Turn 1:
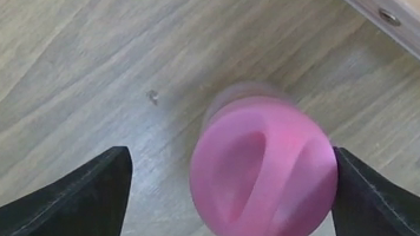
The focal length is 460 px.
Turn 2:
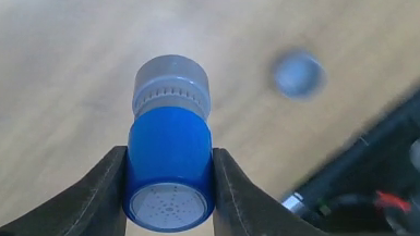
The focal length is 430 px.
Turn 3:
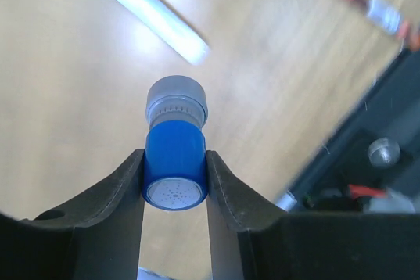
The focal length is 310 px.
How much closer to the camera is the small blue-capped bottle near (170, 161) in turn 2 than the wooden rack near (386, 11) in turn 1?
9.3 cm
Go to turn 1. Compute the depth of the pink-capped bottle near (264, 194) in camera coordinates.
12.6 cm
